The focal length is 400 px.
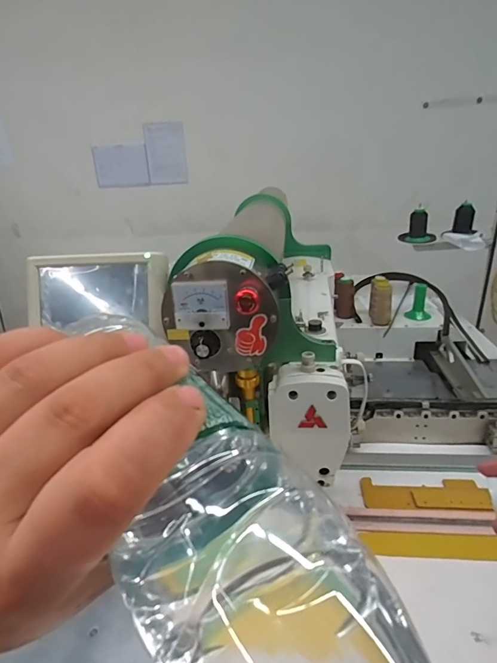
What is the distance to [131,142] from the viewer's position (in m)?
2.13

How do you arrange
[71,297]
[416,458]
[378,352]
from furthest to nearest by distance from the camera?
1. [378,352]
2. [416,458]
3. [71,297]

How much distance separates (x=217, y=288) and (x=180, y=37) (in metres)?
1.99

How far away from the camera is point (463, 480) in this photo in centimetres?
67.2

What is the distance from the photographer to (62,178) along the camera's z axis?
2.23 m

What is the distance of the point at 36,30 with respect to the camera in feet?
6.13

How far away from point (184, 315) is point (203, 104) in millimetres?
1940

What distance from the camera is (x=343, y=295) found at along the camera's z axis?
1.10 m

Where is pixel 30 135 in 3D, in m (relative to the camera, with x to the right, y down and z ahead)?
(-1.145, -1.029, 2.118)

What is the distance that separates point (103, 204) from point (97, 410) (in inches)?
95.42

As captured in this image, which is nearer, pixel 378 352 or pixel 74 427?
pixel 74 427

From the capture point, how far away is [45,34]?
1877 mm

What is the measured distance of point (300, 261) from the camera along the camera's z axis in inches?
43.32

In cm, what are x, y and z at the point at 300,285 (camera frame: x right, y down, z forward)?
(12.1, -10.6, 93.1)

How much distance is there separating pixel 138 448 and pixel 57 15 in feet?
7.96

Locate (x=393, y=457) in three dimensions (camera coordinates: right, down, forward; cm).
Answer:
(26.5, 23.1, 73.7)

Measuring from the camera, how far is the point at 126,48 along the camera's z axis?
192.5 cm

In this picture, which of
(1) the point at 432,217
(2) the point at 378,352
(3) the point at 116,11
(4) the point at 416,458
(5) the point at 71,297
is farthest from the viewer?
(3) the point at 116,11

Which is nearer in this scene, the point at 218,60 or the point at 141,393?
the point at 141,393

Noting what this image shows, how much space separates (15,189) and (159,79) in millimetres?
1013

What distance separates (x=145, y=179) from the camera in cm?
221.8

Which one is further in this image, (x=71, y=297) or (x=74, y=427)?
(x=71, y=297)

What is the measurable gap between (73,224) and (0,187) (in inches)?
16.42
